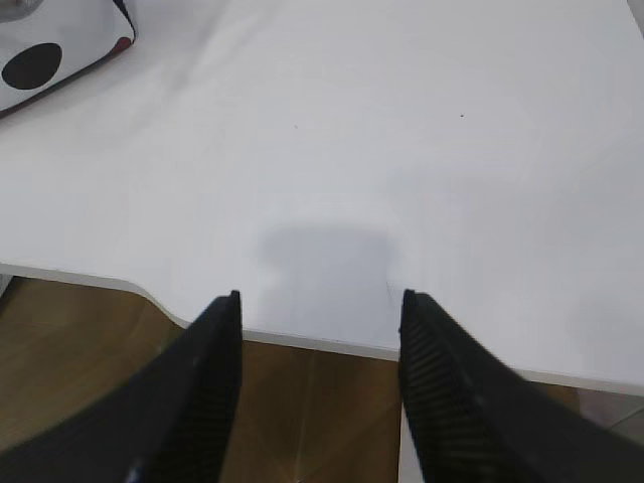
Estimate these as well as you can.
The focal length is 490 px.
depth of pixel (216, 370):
95 mm
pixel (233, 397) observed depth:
110 mm
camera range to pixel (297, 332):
329 mm
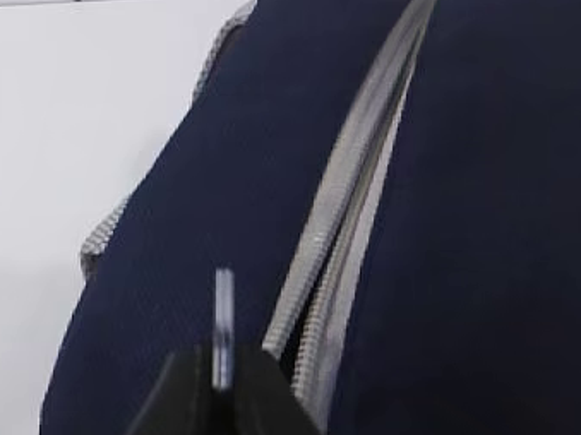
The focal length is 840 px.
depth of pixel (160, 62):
606 mm
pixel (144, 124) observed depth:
573 mm
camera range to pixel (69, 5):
688 mm
